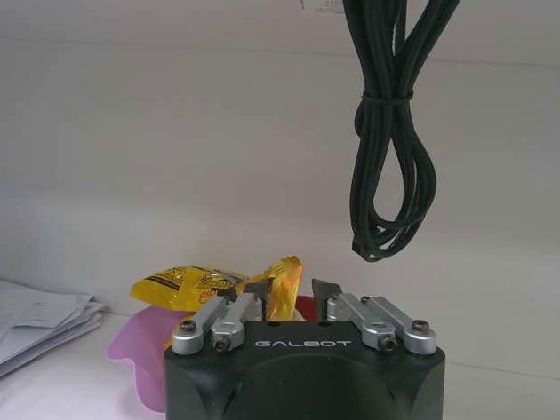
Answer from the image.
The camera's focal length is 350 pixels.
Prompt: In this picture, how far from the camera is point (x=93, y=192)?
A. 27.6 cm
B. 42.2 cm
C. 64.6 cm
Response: B

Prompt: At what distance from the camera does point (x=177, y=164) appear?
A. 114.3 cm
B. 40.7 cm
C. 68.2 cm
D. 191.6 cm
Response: B

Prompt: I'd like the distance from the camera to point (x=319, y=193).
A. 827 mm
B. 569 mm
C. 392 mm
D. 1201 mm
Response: C

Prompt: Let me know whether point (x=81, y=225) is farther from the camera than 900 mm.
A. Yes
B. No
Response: B

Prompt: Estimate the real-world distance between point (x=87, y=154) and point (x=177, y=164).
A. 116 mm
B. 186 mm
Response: A

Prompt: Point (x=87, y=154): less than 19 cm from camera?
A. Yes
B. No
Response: B

